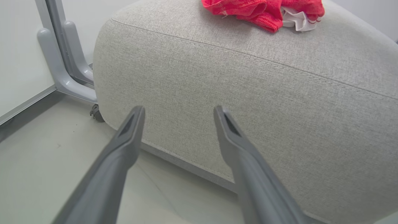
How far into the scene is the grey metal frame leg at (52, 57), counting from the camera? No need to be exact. 46 cm
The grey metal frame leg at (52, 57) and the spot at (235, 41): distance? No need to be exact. 51 cm
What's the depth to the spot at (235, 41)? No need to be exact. 24 cm
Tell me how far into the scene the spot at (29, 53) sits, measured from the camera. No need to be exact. 40 cm
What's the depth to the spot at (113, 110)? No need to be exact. 34 cm
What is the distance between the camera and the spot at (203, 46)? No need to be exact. 24 cm
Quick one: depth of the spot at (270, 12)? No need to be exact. 24 cm
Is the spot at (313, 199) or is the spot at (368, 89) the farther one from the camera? the spot at (313, 199)
